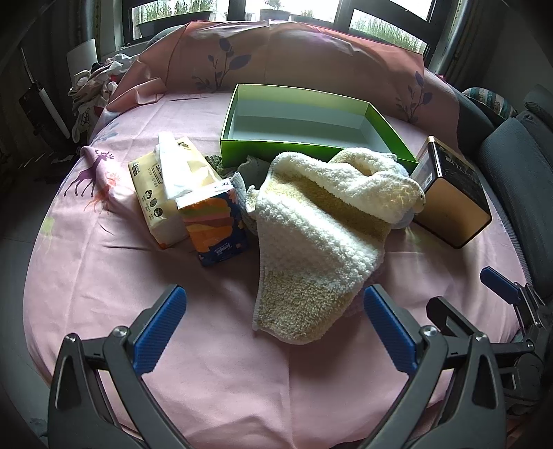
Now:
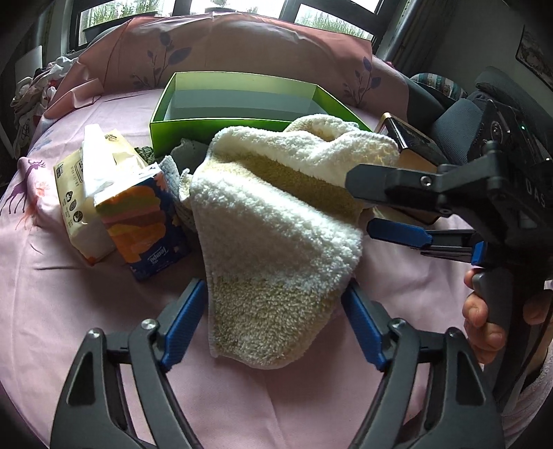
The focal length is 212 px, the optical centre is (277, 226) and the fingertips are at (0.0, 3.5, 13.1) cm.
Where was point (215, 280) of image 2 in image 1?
[266, 273]
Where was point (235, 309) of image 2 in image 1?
[277, 295]
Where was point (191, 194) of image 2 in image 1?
[257, 210]
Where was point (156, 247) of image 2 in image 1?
[222, 243]
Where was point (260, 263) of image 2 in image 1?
[301, 265]
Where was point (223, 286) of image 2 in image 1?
[272, 278]
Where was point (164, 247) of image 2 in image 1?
[229, 243]
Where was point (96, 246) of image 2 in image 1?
[169, 235]
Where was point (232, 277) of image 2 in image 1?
[279, 273]
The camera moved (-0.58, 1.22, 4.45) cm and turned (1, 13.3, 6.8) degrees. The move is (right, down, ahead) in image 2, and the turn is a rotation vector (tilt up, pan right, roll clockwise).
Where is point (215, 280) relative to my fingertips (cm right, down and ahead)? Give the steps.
Match in image 1: (266, 273)
Lens distortion: small
Corrected for the turn = (266, 273) rotated by (-1, -13.3, -6.8) degrees = (221, 283)
Parallax in x = 221 - 215 = 6 px, too small to triangulate
Depth: about 11.9 cm
Right of the camera: about -3.7 cm
Down from the camera: about 3.2 cm
Offset = (right, down, depth) - fingertips = (-3.7, 3.2, 11.9) - (0.0, 3.5, 13.1) = (-3.7, -0.3, -1.2) cm
Between the fingers? maybe
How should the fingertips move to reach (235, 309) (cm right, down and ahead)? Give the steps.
Match in image 1: (277, 295)
Lens distortion: small
Corrected for the turn = (277, 295) rotated by (-1, -13.3, -6.8) degrees = (236, 303)
Parallax in y = 303 - 309 = -6 px, too small to triangulate
Depth: about 11.2 cm
Right of the camera: about -2.4 cm
Down from the camera: about 4.7 cm
Offset = (right, down, depth) - fingertips = (-2.4, 4.7, 11.2) - (0.0, 3.5, 13.1) = (-2.4, 1.2, -1.9) cm
Between the fingers? maybe
